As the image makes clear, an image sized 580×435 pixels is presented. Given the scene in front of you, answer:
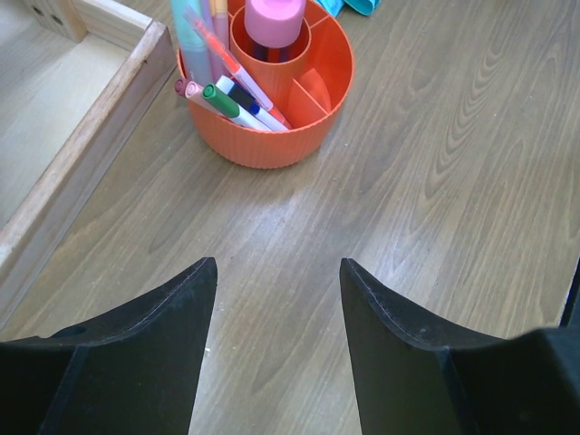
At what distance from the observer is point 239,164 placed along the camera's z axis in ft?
1.126

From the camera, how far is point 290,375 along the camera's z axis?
0.319 meters

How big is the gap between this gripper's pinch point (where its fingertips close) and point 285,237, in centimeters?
20.4

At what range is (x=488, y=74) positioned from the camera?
1.481 ft

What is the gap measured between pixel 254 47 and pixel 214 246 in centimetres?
17.8

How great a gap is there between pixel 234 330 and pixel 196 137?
19.8 cm

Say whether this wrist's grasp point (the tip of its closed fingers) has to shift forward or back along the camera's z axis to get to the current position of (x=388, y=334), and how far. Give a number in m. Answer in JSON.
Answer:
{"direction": "back", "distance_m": 0.074}

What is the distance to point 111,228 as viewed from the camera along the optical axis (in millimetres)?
331

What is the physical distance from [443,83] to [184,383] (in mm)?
454

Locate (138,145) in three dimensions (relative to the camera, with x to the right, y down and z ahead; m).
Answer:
(-0.156, -0.077, 0.357)

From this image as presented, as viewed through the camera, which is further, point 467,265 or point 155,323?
point 467,265

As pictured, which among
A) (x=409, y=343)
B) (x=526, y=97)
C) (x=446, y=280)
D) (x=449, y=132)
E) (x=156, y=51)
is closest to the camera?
(x=409, y=343)

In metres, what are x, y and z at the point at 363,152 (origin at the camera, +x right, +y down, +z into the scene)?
(0.079, -0.077, 0.393)

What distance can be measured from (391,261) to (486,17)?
37.6 cm

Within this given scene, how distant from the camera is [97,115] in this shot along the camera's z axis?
0.304 meters

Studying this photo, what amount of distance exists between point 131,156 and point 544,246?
17.94 inches

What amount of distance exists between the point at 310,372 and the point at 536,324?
24.5 centimetres

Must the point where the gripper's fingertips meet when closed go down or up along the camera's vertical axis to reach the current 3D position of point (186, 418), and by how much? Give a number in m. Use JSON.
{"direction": "down", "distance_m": 0.042}

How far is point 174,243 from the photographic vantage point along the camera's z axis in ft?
1.103

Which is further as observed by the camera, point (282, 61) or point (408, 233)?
point (408, 233)

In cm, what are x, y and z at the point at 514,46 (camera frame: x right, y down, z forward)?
(29.9, -23.6, 47.2)

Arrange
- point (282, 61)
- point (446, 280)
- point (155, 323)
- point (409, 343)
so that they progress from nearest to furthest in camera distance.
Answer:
point (409, 343) → point (155, 323) → point (282, 61) → point (446, 280)

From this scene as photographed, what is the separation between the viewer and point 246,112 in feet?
0.891

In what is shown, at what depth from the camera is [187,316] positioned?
0.109m

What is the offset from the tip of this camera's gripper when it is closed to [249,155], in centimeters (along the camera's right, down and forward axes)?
(-3.1, -7.7, 16.5)

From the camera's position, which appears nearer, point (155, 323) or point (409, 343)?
point (409, 343)

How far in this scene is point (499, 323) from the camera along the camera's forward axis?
36.2 centimetres
